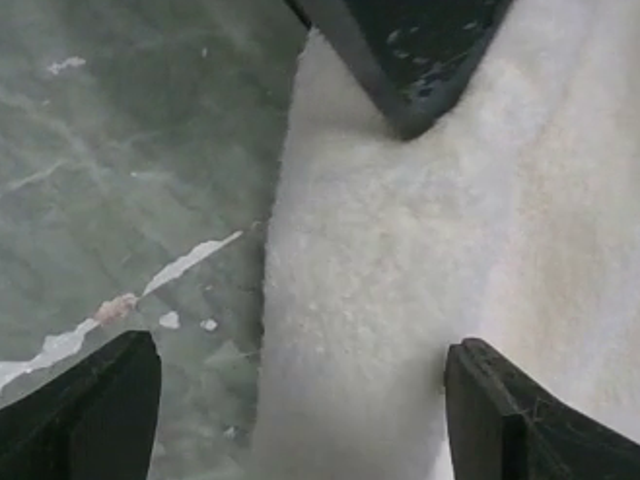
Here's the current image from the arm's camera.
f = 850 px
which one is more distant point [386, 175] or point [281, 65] point [281, 65]
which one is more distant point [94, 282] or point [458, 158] point [94, 282]
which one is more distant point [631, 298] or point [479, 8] point [631, 298]
